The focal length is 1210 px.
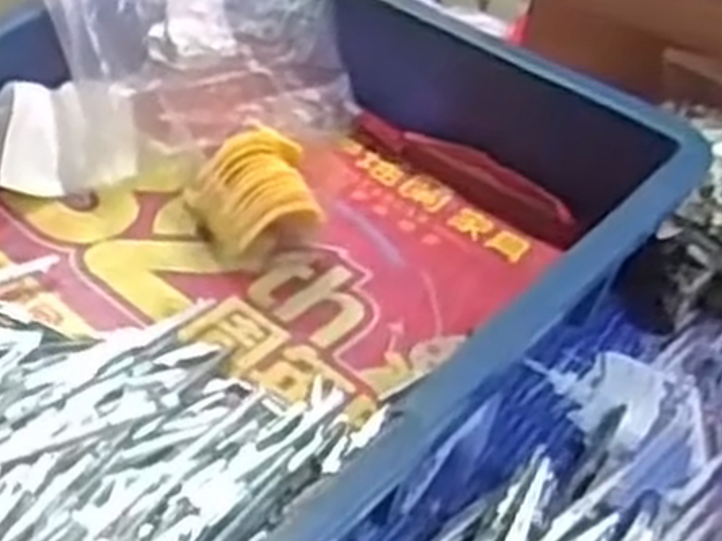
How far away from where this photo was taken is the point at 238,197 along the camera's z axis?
54.5cm

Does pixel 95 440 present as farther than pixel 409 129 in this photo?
No

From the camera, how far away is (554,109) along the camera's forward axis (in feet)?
2.02

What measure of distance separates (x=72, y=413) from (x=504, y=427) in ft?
0.60

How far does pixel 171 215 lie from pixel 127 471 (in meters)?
0.17

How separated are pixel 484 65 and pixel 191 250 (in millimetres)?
174

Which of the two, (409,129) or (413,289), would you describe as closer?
(413,289)

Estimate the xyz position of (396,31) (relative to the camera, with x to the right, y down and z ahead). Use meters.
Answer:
(0.015, -0.120, 0.641)

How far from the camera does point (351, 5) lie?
641 millimetres

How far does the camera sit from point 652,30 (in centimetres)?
62.7

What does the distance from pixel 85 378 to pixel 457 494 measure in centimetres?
15.6

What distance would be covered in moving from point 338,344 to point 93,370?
0.367 feet

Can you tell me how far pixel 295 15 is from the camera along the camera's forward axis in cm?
61.4

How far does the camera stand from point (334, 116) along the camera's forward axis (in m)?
0.64

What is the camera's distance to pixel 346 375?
524 millimetres

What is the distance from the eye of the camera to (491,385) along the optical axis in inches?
21.29

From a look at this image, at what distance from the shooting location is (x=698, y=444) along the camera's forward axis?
0.54m

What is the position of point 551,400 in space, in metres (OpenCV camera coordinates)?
(0.079, 0.057, 0.542)

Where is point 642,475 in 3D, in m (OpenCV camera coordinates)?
(0.112, 0.084, 0.517)

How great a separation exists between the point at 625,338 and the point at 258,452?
0.624 feet

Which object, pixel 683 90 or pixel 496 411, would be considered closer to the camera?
pixel 496 411

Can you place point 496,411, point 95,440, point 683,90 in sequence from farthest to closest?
point 683,90, point 496,411, point 95,440

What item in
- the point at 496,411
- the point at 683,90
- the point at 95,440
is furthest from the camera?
the point at 683,90
